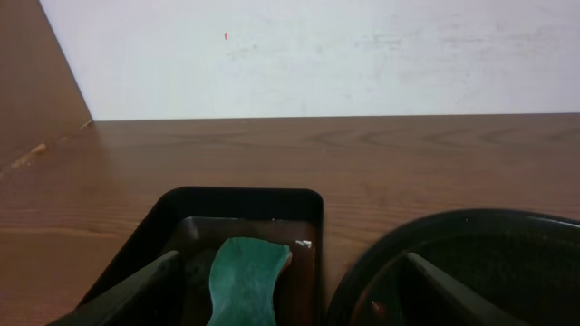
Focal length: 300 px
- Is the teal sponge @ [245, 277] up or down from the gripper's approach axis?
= down
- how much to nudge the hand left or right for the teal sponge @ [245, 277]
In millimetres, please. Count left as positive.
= 39
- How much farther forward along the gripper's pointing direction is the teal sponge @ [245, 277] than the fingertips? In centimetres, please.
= 10.9
